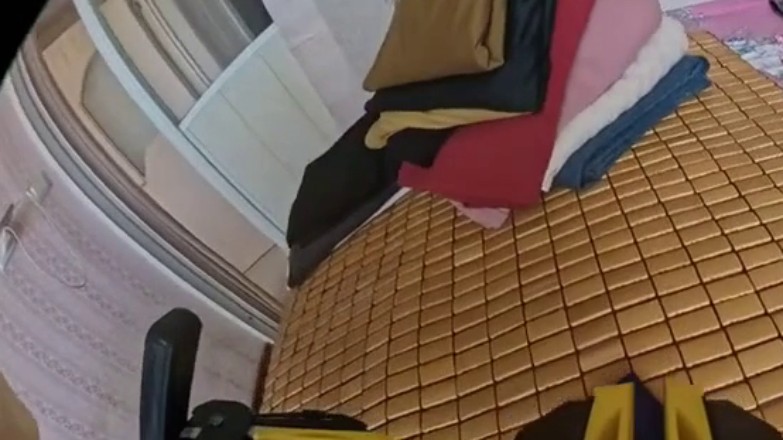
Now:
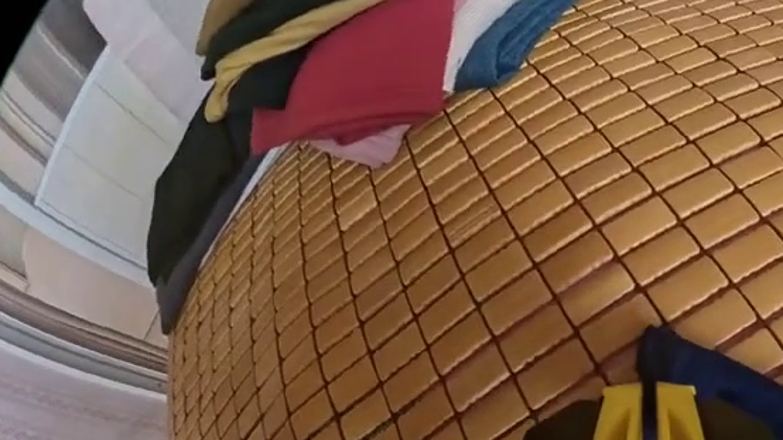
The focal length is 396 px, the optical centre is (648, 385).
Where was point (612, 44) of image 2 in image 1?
[668, 172]
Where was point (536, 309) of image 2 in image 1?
[563, 357]
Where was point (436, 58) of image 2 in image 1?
[539, 167]
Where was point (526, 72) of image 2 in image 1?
[603, 184]
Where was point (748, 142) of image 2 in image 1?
[733, 269]
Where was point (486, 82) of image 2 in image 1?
[574, 186]
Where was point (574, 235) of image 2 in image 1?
[598, 314]
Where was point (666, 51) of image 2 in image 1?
[704, 184]
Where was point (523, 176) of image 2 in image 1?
[580, 265]
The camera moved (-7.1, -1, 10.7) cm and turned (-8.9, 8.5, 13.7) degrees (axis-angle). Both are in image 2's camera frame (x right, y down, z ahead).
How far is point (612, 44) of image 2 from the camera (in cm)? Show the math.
Same point in image 1: (668, 172)
Lens distortion: too large to triangulate
Estimated depth: about 25.9 cm
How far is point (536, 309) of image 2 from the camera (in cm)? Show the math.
Same point in image 1: (563, 357)
Lens distortion: small
With the camera's turn undone = (563, 357) rotated by (8.9, -8.5, -13.7) degrees = (485, 322)
Disparity in x = 485 - 536 = -51 px
Pixels from centre = 485 - 648 = -163 px
Depth = (focal length * move right - pixels from centre * move ahead) / disparity = (396 * (-7.1) - (-163) * 10.7) / (-51) = (-2811.6 - (-1744.1)) / (-51) = -1067.5 / (-51) = 20.9 cm
